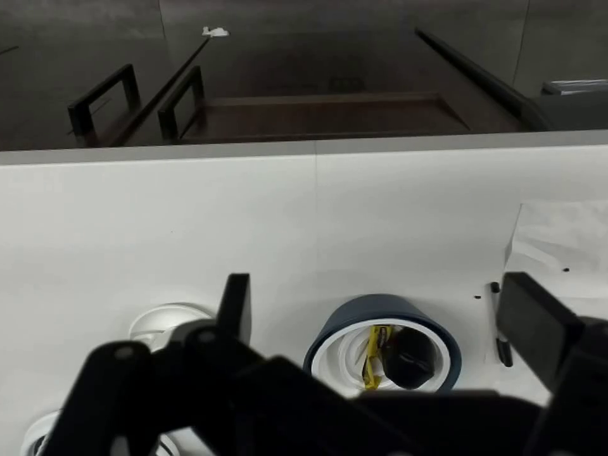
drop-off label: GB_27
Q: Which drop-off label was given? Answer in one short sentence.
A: The drop-off label is GB_27.
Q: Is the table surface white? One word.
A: Yes
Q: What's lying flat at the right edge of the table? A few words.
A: A sheet of white paper
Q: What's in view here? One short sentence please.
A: A white table with a dark blue bowl holding a yellow item and a black item, some white round items, a black pen-like stick and white paper, with dark cabinet-like furniture behind and a black gripper in front.
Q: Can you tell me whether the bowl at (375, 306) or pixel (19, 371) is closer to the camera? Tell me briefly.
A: The bowl at (375, 306) sits closer.
